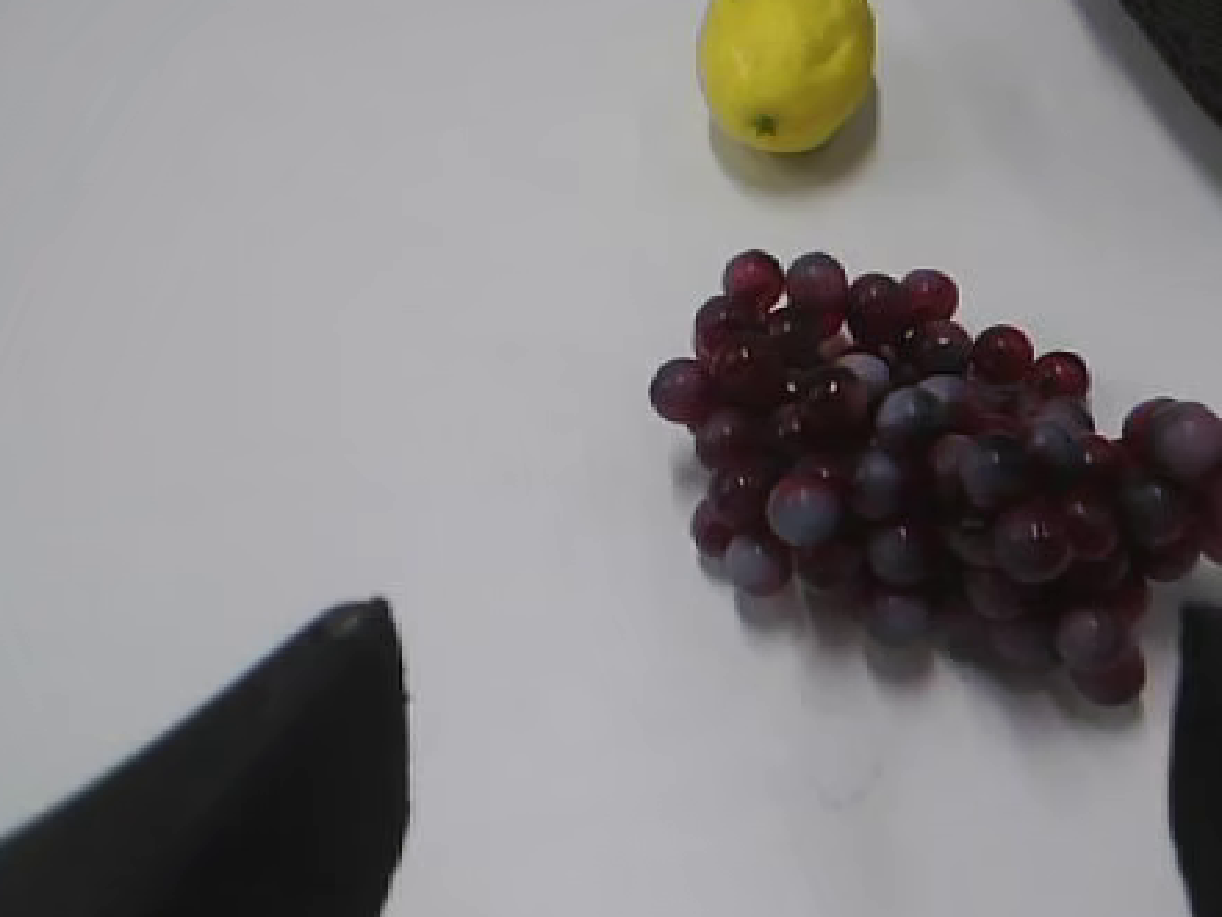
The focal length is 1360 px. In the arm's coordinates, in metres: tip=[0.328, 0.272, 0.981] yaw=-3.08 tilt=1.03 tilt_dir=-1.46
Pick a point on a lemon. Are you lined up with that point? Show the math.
Lemon: pixel (788, 51)
Where the gripper would land, going straight down: below the image
Gap right in the image ~ -0.009 m
Gap up in the image ~ 0.301 m
Image right, in the arm's axes = (cos(yaw), sin(yaw)) = (cos(-3.08), sin(-3.08)) = (-0.998, -0.062)
Image up, in the arm's axes = (-sin(yaw), cos(yaw)) = (0.062, -0.998)
Move = gap right * image right + gap up * image up = -0.009 * (-0.998, -0.062) + 0.301 * (0.062, -0.998) = (0.028, -0.300) m
New position = tip + move = (0.328, 0.272) + (0.028, -0.300) = (0.356, -0.028) m
Length of the move = sqrt(0.028**2 + (-0.300)**2) = 0.301 m
Lined up (within 0.02 m)? 0.301 >= 0.02, so no
